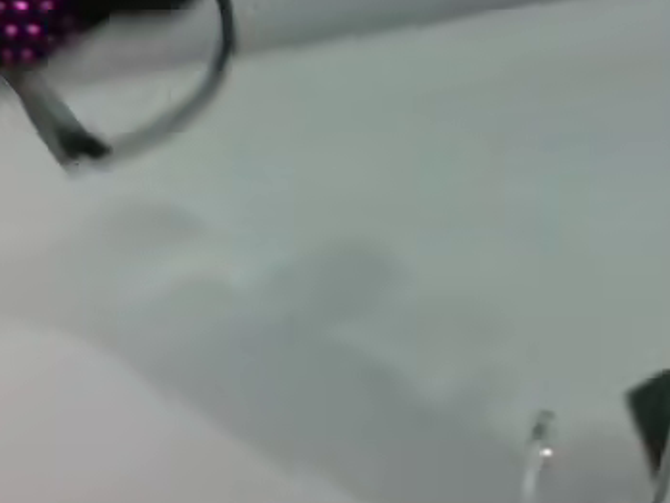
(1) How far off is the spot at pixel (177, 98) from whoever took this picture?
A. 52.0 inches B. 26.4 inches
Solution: B. 26.4 inches
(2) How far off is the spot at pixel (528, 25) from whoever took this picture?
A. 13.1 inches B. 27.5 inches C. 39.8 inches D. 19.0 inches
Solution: B. 27.5 inches
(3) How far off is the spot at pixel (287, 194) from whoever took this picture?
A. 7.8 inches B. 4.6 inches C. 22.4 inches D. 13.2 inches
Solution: C. 22.4 inches
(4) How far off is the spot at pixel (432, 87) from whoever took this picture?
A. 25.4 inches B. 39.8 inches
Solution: A. 25.4 inches
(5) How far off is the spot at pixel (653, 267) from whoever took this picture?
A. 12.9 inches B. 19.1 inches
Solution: B. 19.1 inches
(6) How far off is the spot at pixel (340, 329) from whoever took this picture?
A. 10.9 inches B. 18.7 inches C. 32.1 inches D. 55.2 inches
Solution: B. 18.7 inches
